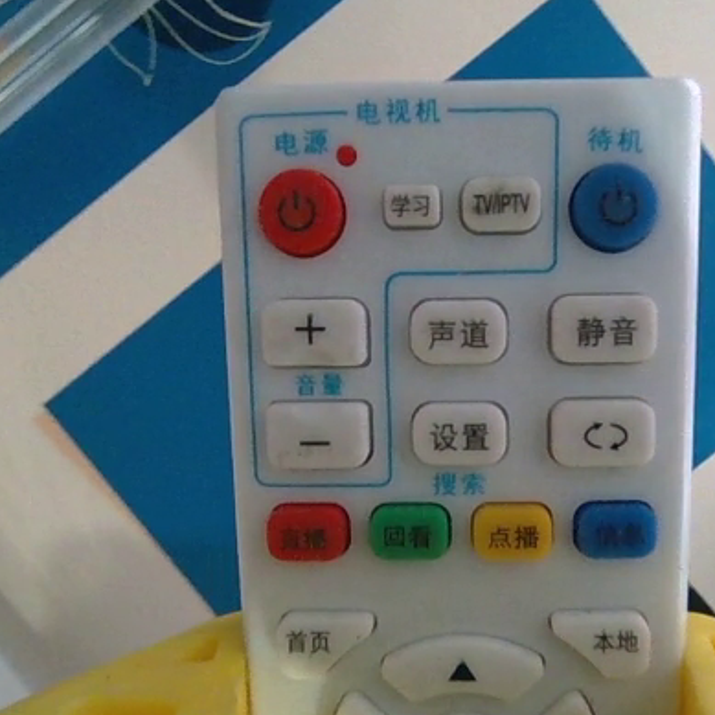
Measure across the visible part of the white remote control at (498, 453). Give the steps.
Physical size ~ 4.7 cm
Edge pixels: (234, 453), (690, 453)
Size in pixels = 690 - 234 = 456 px
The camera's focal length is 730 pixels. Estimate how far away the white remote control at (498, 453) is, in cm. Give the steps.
Depth = focal length * physical size / size in pixels = 730 * 4.7 / 456 = 7.5 cm
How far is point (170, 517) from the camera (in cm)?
65.6
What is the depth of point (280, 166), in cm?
7.2
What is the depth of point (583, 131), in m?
0.071
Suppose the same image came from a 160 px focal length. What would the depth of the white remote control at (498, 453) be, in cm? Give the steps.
Depth = focal length * physical size / size in pixels = 160 * 4.7 / 456 = 1.6 cm
